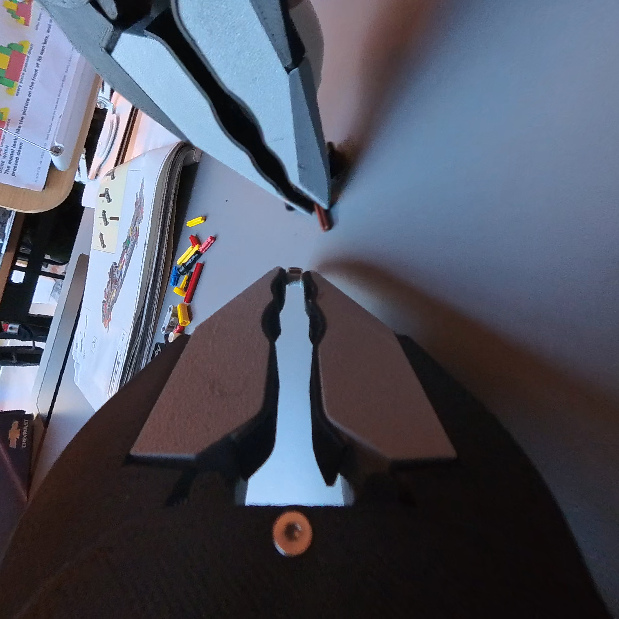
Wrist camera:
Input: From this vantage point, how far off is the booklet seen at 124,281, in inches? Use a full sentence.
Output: In camera coordinates, the booklet seen at 124,281 has a depth of 12.4 in.
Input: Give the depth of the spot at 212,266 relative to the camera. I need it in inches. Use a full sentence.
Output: The camera is separated from the spot at 212,266 by 9.1 in.
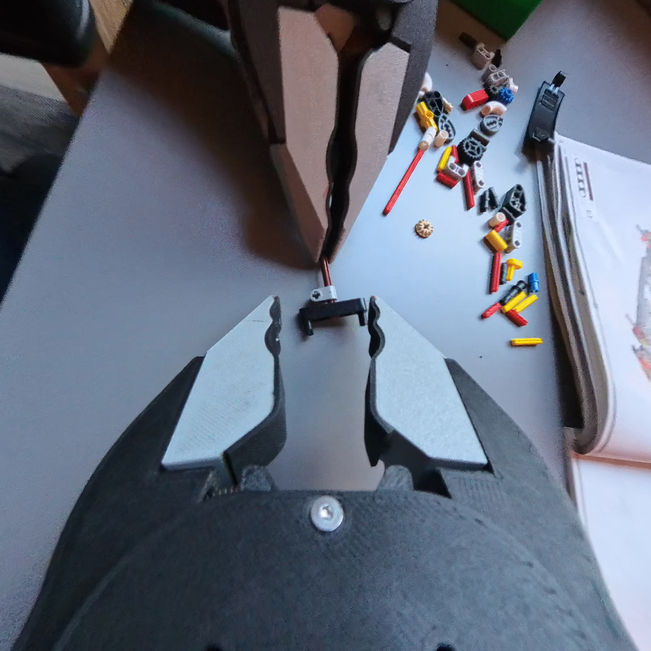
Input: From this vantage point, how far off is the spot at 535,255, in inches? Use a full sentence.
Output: In camera coordinates, the spot at 535,255 has a depth of 8.4 in.
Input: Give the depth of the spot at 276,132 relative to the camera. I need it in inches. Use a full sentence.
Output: The camera is separated from the spot at 276,132 by 4.5 in.
